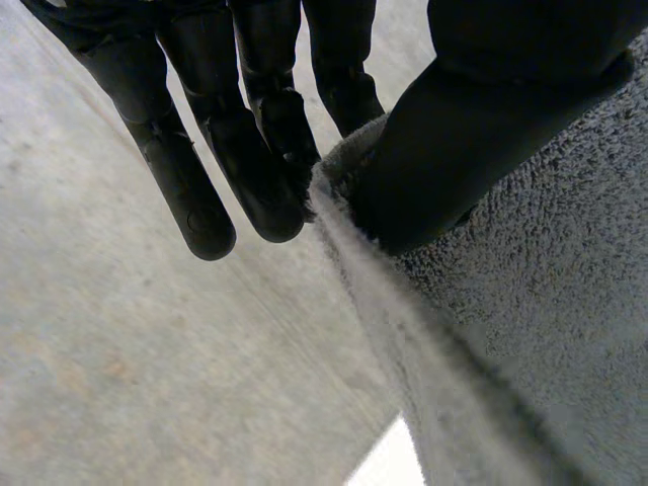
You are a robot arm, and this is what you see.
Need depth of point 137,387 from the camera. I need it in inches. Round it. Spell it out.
twenty-five inches
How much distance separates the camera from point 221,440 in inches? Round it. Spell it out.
twenty-five inches
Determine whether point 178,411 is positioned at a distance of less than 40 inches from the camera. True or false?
true
